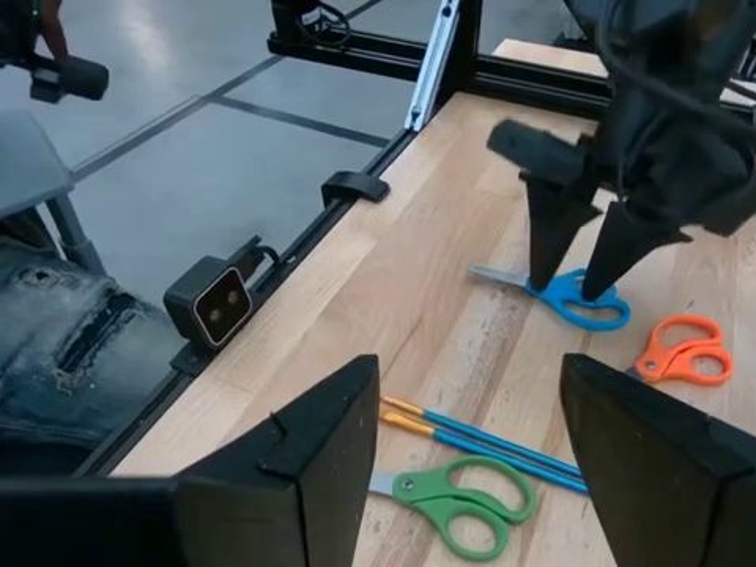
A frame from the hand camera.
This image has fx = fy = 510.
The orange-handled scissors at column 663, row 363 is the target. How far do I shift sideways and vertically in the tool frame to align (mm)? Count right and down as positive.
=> [154, 114]
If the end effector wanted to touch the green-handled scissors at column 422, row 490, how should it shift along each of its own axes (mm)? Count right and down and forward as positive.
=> [-9, 150, 129]
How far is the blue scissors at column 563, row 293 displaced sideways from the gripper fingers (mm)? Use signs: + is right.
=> 97
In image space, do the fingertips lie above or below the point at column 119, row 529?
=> above
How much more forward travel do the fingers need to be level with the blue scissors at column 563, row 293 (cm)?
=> 26.4
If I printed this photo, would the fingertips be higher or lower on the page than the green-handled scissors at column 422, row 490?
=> higher
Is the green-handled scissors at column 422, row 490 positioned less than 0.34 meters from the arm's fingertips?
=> yes
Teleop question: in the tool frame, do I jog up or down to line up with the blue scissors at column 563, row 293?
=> down
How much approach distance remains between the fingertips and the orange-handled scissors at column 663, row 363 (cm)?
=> 20.8
